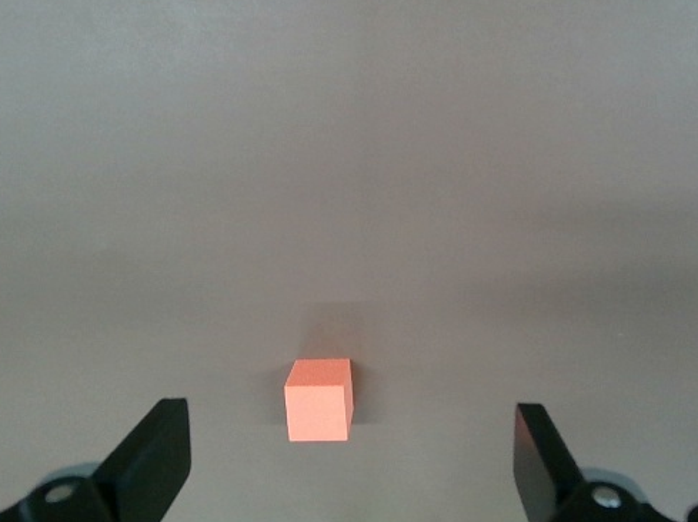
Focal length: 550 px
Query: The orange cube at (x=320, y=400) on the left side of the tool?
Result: yep
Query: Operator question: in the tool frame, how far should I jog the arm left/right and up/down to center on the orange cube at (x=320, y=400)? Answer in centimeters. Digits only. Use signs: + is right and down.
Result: -5.8, 17.1
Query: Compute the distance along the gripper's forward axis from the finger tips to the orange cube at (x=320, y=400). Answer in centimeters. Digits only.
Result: 36.8
